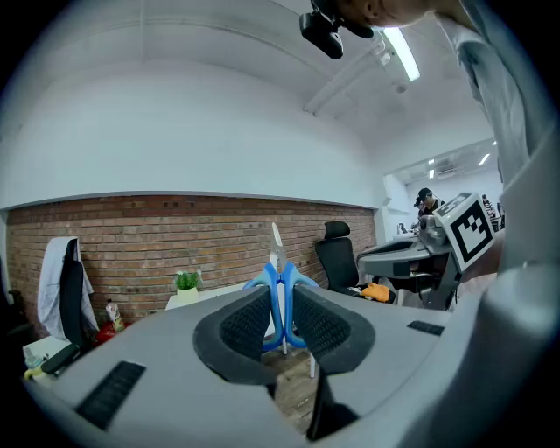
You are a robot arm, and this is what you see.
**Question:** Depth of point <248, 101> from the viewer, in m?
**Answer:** 1.204 metres

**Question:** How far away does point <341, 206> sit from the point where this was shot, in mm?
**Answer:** 1989 millimetres

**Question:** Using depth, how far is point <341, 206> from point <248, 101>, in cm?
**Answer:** 195.8 centimetres

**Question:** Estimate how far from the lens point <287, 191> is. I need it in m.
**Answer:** 1.270 metres

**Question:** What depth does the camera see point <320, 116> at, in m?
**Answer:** 1.987 metres

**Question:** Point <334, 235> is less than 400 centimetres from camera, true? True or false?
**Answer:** true

